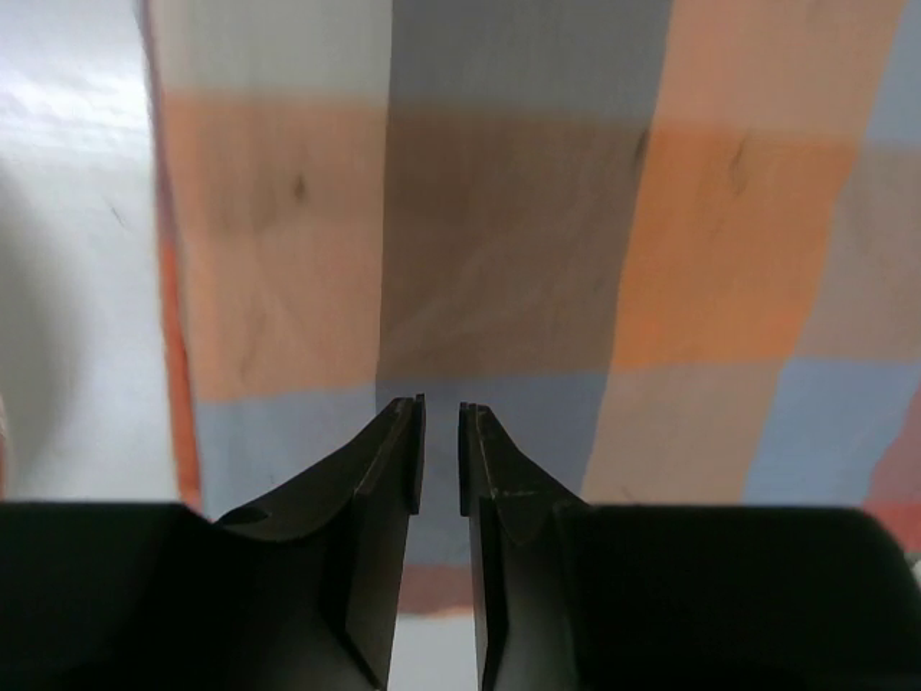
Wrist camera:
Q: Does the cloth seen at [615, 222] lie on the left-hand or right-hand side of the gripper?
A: right
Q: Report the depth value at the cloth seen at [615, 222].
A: 23.1 centimeters
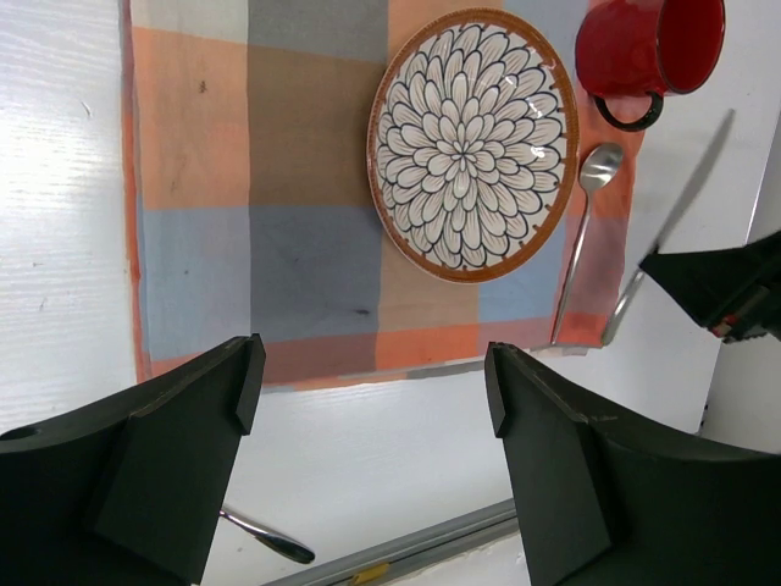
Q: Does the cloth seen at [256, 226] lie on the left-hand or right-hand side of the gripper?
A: left
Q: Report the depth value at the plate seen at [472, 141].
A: 39.9 centimeters
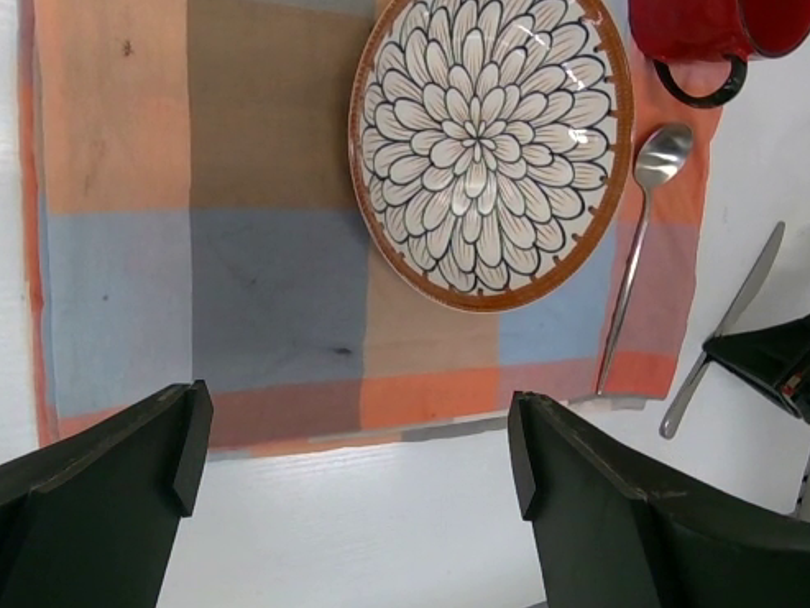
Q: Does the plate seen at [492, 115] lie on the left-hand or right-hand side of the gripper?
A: right
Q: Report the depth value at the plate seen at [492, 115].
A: 39.9 centimeters
